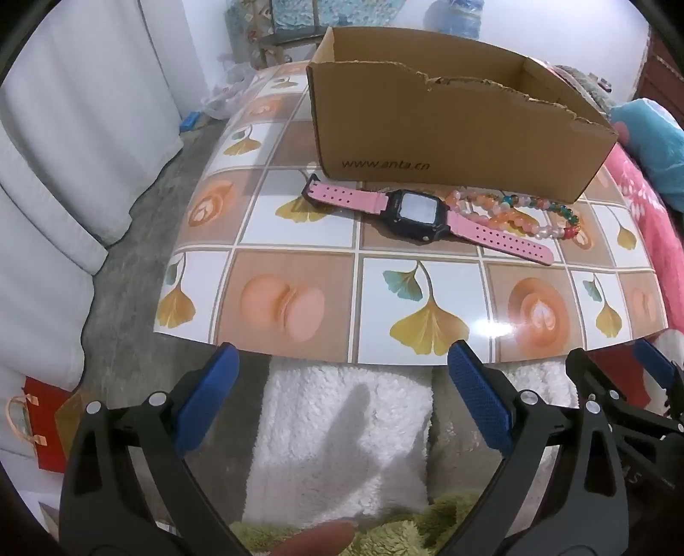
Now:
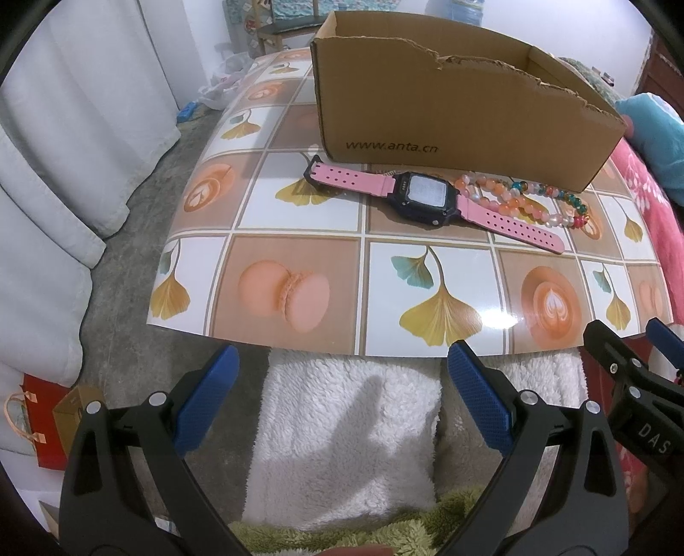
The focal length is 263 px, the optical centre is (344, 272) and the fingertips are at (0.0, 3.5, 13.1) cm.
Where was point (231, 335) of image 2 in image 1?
[234, 344]
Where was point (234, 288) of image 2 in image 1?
[236, 300]
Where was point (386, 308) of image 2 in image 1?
[377, 319]
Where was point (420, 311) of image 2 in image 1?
[410, 322]
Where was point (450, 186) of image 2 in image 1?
[441, 203]
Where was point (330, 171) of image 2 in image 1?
[327, 189]
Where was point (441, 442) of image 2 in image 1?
[434, 446]
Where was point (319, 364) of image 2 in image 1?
[315, 370]
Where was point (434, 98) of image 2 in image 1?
[424, 118]
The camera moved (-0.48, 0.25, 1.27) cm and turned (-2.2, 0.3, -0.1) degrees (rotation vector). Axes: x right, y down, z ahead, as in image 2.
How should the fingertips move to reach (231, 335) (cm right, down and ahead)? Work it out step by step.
Same point in image 1: (234, 344)
Lens distortion: small
Corrected for the turn = (234, 344) rotated by (2.2, -0.3, 0.1) degrees = (233, 333)
Parallax in x = 233 - 231 = 2 px, too small to triangulate
Depth by eye ≈ 15.2 cm
Right of the camera ≈ -7.1 cm
Down from the camera ≈ 4.0 cm
Offset = (right, down, depth) - fingertips = (-7.1, 4.0, 15.2) - (0.0, 3.5, 13.1) = (-7.1, 0.5, 2.1) cm
Between the fingers? no
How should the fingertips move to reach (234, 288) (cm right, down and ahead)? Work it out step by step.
Same point in image 1: (236, 300)
Lens distortion: small
Corrected for the turn = (236, 300) rotated by (2.2, -0.3, 0.1) degrees = (235, 290)
Parallax in y = 290 - 288 = 2 px, too small to triangulate
Depth by eye ≈ 16.6 cm
Right of the camera ≈ -7.4 cm
Down from the camera ≈ 1.0 cm
Offset = (right, down, depth) - fingertips = (-7.4, 1.0, 16.6) - (0.0, 3.5, 13.1) = (-7.4, -2.5, 3.5) cm
Between the fingers? no
